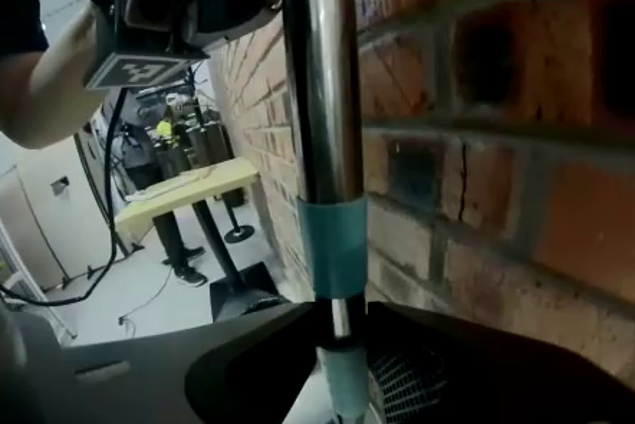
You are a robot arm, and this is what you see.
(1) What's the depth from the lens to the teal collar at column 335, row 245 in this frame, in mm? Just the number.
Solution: 86
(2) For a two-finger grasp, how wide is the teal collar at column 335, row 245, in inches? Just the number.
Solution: 1.0
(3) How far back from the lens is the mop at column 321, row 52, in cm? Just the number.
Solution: 6.4
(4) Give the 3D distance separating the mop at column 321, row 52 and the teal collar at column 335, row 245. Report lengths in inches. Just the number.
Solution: 2.8
